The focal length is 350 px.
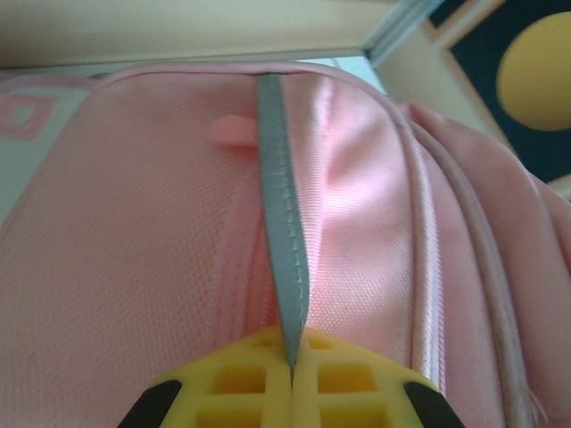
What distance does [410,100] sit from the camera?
74.9 cm

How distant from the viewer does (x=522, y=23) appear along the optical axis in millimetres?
573

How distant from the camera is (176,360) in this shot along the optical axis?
0.115 meters

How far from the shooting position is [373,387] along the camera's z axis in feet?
0.216

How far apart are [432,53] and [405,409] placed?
30.48 inches

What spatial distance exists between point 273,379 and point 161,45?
1.623ft

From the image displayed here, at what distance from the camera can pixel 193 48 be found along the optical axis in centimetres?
49.3

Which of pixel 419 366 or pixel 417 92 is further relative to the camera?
pixel 417 92

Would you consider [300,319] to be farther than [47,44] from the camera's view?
No

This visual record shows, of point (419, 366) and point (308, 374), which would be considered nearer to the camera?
point (308, 374)

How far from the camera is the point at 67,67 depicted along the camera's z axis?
0.401 m

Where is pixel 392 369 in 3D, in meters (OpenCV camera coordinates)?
(0.021, 0.030, 0.069)

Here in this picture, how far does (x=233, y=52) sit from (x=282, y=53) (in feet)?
0.328

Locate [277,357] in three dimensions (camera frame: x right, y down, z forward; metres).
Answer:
(-0.001, 0.029, 0.074)

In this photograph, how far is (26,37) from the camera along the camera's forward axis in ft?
1.173

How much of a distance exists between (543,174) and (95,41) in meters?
0.721

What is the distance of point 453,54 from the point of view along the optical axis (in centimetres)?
66.2

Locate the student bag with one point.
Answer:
[115,231]
